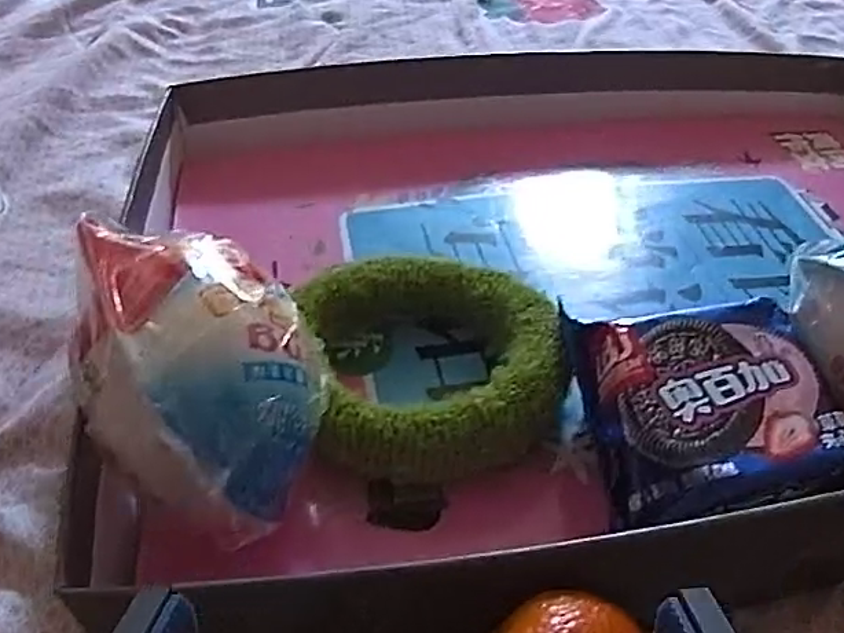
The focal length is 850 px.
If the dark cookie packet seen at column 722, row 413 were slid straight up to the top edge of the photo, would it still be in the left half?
no
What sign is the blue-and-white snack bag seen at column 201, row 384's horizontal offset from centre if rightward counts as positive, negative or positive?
negative
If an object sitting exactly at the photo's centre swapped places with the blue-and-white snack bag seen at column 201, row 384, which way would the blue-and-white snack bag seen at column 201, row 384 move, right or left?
right
